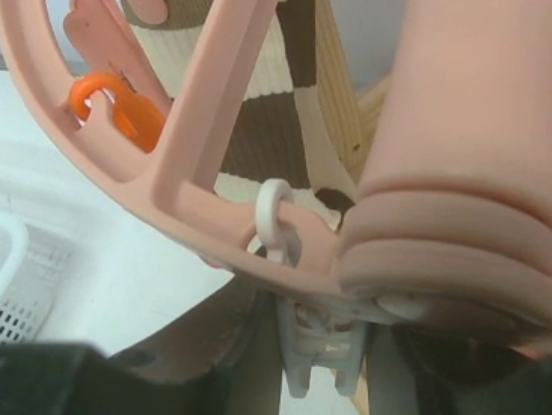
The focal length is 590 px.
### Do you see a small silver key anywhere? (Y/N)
N

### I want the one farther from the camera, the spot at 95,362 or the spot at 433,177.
spot at 433,177

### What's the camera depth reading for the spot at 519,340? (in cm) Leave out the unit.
8.3

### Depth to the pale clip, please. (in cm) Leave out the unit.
12.3

